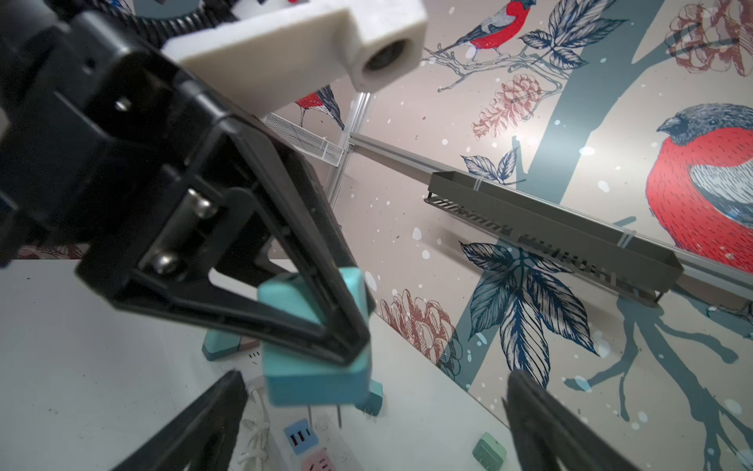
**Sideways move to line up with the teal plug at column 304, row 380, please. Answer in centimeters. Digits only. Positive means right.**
-2.5

